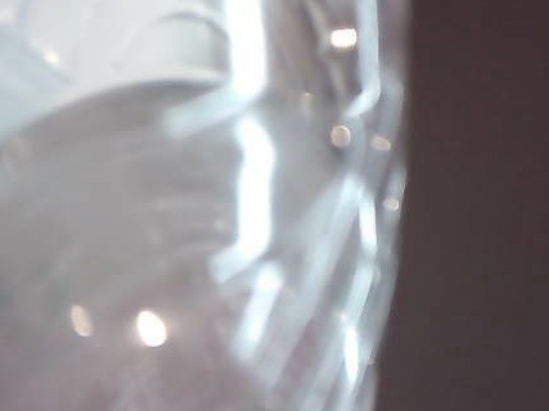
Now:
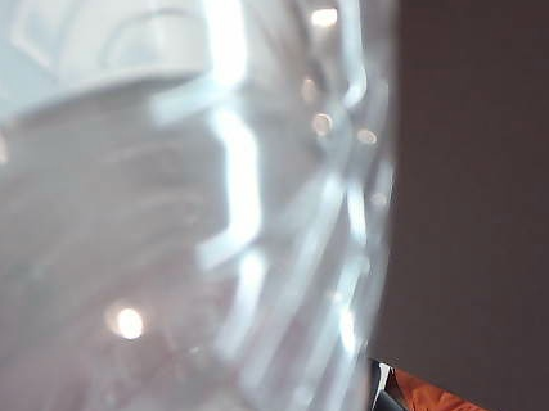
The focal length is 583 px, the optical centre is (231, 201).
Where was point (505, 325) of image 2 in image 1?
[477, 382]
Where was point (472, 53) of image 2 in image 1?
[432, 132]
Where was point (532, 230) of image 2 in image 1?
[496, 292]
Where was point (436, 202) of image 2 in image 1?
[407, 266]
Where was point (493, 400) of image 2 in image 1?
out of view
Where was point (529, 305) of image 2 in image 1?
[497, 362]
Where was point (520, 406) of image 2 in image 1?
out of view
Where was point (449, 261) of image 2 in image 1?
[421, 321]
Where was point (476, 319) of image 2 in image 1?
[449, 376]
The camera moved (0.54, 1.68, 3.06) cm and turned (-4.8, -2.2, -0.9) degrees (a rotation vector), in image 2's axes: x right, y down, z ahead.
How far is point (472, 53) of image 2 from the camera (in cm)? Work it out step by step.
Same point in image 1: (432, 132)
Lens distortion: small
With the camera's turn undone = (432, 132) rotated by (4.8, 2.2, 0.9) degrees = (462, 84)
Disparity in y = 84 - 53 = 31 px
Pixels from centre = 84 - 201 = -117 px
Depth = (focal length * move down - pixels from centre * move ahead) / disparity = (583 * 1.68 - (-117) * 3.06) / 31 = (979.44 - (-358.02)) / 31 = 1337.46 / 31 = 43.1 cm
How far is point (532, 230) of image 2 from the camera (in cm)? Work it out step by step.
Same point in image 1: (496, 292)
Lens distortion: small
With the camera's turn undone = (496, 292) rotated by (4.8, 2.2, 0.9) degrees = (520, 248)
Disparity in y = 248 - 230 = 18 px
Pixels from centre = 248 - 201 = 47 px
Depth = (focal length * move down - pixels from centre * move ahead) / disparity = (583 * 1.68 - 47 * 3.06) / 18 = (979.44 - 143.82) / 18 = 835.62 / 18 = 46.4 cm
